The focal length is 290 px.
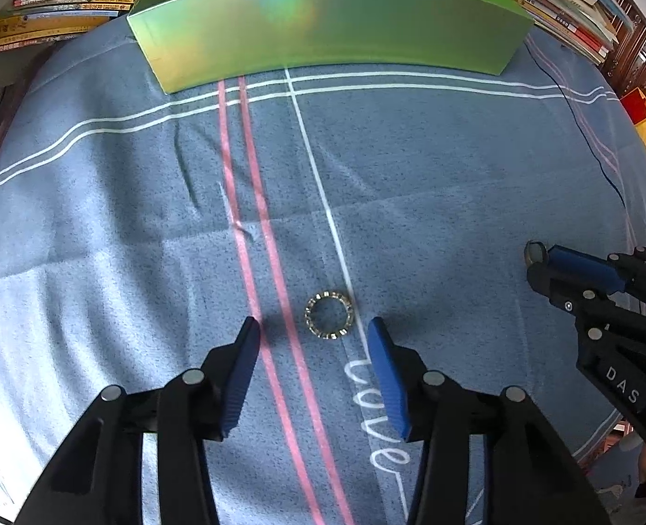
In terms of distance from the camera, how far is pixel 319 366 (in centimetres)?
12.6

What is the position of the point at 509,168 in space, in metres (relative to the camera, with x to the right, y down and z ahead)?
(0.128, -0.062, 0.158)

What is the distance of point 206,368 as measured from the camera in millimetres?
80

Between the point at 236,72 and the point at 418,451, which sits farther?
the point at 236,72

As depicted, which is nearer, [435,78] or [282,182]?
[282,182]

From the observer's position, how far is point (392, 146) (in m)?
0.15

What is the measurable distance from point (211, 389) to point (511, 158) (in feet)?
0.71

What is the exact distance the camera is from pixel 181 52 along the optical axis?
0.398 feet

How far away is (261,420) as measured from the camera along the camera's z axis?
11.8 cm

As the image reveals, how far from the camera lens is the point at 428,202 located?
0.15 metres

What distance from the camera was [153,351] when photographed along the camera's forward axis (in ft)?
0.40

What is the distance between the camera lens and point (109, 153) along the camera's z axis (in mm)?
138

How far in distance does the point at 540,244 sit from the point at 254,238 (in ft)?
0.57

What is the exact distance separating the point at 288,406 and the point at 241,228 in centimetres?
8.9

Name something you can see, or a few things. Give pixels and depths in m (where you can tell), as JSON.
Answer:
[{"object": "blue striped cloth", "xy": [126, 235], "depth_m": 0.131}, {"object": "open green box", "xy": [331, 26], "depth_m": 0.129}, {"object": "gold studded ring", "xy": [329, 315]}, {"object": "thin ring", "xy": [534, 252]}]

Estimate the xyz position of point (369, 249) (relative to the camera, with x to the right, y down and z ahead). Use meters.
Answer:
(0.023, -0.006, 0.139)

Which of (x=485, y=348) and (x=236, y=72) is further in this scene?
(x=236, y=72)

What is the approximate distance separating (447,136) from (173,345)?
199 millimetres
